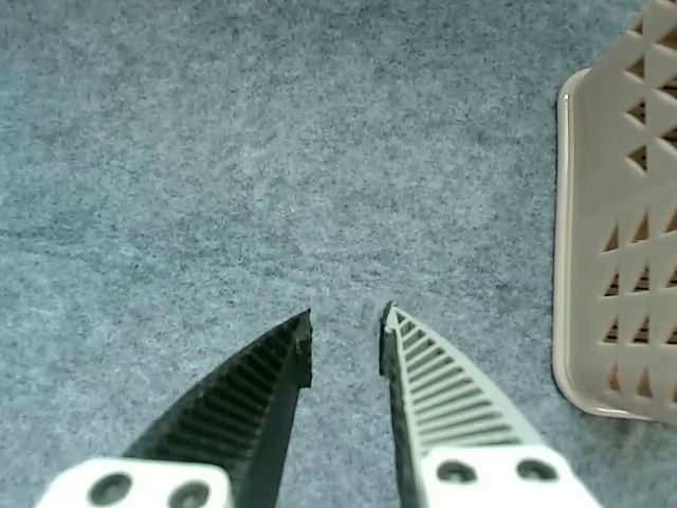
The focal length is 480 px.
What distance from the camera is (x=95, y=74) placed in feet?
0.67

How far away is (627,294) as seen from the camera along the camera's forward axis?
5.92 inches

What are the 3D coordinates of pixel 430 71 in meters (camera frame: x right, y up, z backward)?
(0.040, 0.079, -0.208)

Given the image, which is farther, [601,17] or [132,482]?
[601,17]

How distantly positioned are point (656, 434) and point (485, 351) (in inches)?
2.84

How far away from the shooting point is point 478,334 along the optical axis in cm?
18.9

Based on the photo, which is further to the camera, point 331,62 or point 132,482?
point 331,62

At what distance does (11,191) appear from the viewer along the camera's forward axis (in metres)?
0.19

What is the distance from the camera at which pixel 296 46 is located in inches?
8.20

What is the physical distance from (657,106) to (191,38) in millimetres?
178

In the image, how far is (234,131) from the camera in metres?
0.20

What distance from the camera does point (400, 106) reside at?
0.20m

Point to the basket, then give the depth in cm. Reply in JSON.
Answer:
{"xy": [618, 242], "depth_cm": 15.8}

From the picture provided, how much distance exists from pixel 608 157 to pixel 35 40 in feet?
0.77

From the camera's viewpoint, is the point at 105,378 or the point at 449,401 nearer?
the point at 449,401

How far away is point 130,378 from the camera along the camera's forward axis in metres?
0.18

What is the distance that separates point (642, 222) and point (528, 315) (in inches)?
2.30

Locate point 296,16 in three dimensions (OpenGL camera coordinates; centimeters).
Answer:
(-1.8, 10.4, -21.1)
